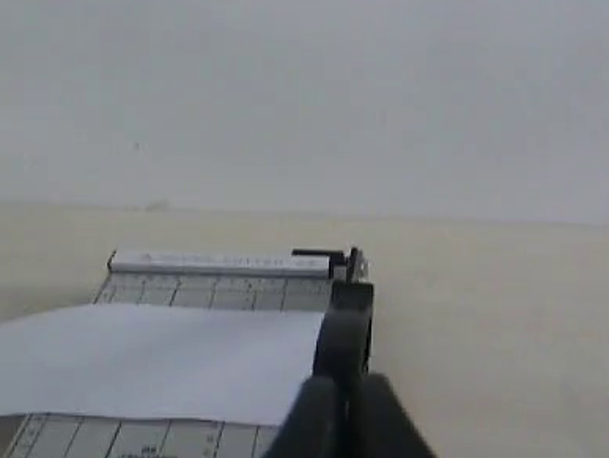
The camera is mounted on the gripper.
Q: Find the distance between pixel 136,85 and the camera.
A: Pixel 136,85 sits about 682 mm away.
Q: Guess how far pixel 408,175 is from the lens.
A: Approximately 692 mm.
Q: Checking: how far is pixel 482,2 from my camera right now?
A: Estimated at 602 mm.
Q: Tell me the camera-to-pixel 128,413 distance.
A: Close to 455 mm.
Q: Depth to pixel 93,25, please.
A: 659 mm, roughly.
